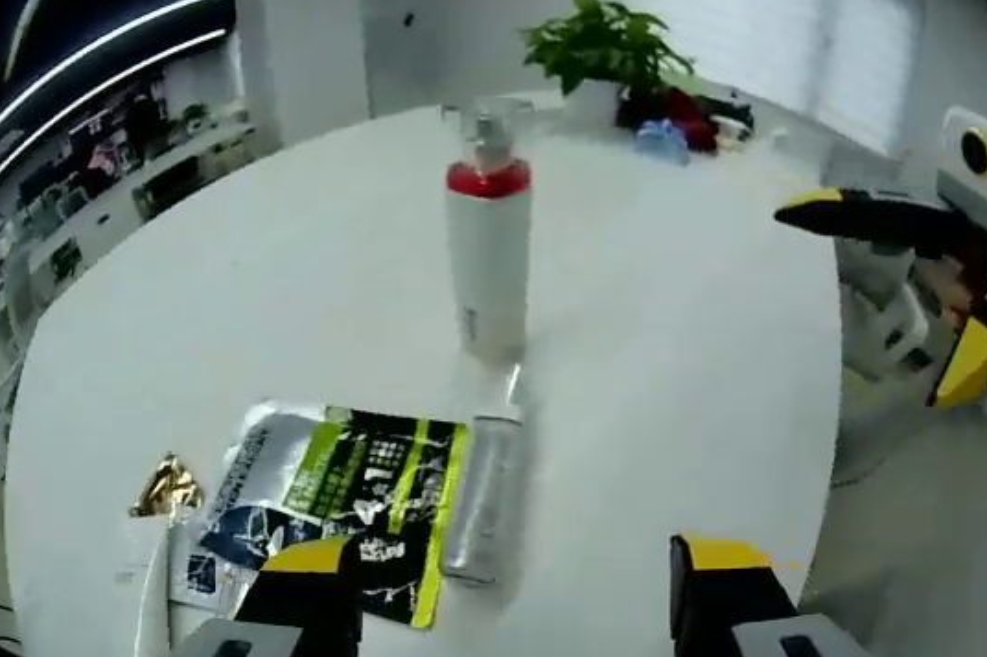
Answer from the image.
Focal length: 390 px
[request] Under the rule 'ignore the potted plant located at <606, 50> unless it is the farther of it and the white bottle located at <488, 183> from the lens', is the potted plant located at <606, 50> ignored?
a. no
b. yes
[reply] a
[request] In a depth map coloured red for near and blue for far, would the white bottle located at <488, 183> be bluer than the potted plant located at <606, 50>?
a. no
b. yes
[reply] a
